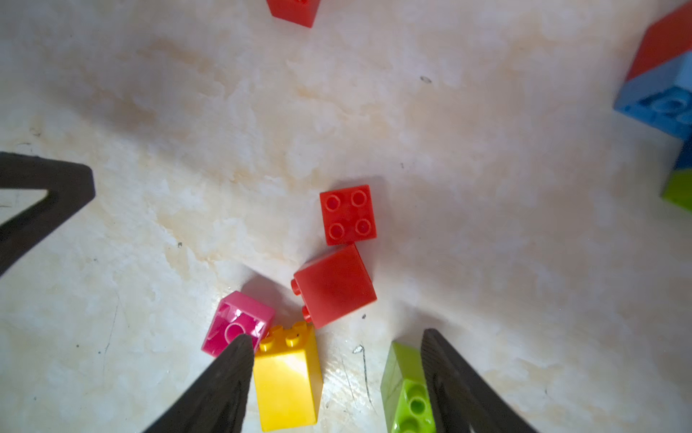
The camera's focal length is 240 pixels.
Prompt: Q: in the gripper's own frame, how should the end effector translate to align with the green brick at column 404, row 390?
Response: Right by 1.4 in; down by 1.9 in

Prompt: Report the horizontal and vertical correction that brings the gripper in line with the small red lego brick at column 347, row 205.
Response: Right by 0.2 in; up by 0.9 in

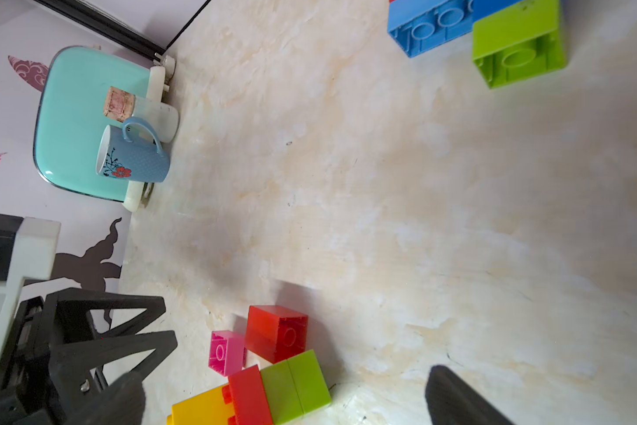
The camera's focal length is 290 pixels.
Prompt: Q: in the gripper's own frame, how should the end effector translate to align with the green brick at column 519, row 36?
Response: Right by 4.1 in; up by 3.8 in

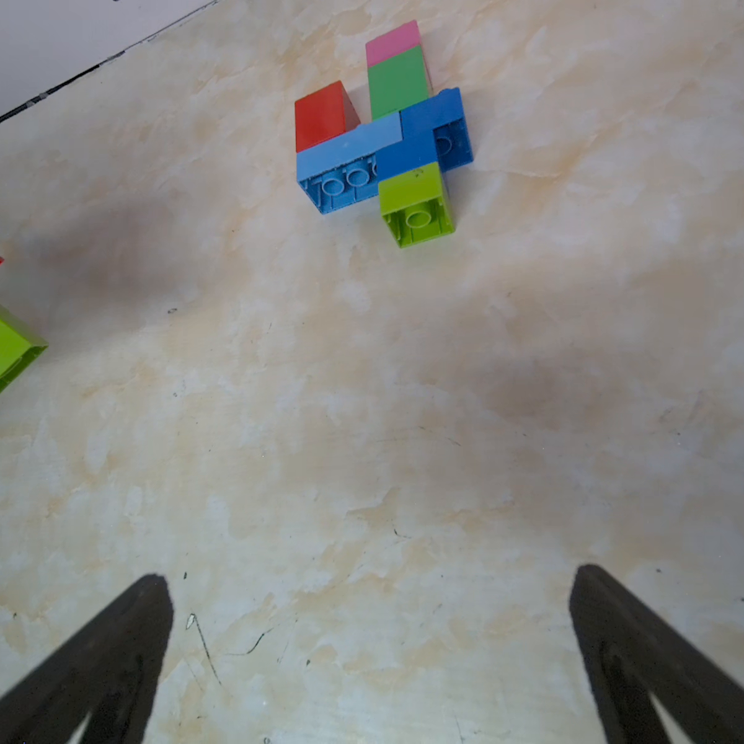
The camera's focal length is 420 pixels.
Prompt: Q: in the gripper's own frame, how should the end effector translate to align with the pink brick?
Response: Right by 0.6 in; up by 5.2 in

